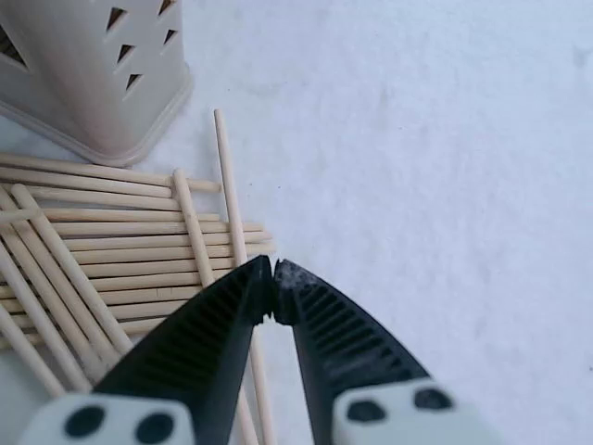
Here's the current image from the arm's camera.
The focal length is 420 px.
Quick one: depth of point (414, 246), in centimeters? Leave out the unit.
22.2
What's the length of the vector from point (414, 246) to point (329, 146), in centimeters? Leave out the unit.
7.3
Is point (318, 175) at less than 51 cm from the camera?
yes
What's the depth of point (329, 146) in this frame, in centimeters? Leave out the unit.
23.6
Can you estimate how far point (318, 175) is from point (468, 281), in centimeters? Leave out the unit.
9.7
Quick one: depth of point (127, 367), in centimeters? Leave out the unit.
8.9
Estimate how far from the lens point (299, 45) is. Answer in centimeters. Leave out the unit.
26.2
